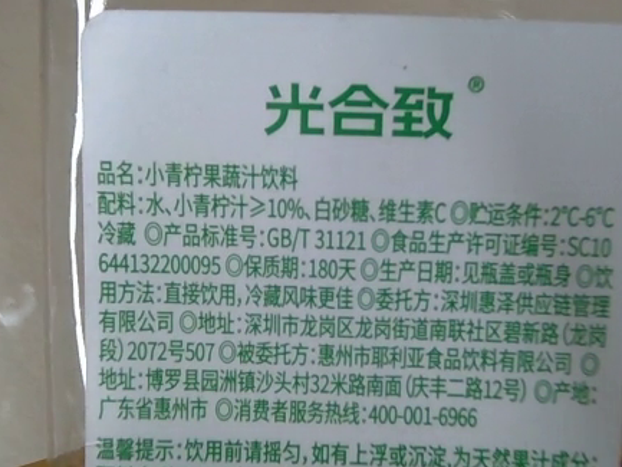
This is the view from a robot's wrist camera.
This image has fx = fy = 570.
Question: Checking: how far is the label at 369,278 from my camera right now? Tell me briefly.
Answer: Around 5.8 cm.

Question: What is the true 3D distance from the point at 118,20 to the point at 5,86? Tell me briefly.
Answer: Roughly 16.8 cm.

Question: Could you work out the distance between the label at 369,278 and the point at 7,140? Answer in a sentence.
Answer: It comes to 18.0 cm.

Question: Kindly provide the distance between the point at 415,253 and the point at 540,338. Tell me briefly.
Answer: Approximately 1.6 cm.

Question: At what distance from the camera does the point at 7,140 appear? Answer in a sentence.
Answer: It's roughly 19.9 cm from the lens.

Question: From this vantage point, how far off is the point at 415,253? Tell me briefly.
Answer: Around 5.8 cm.

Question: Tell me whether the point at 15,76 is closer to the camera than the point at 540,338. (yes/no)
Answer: no

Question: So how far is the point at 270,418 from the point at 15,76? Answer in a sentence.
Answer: I get 18.8 cm.

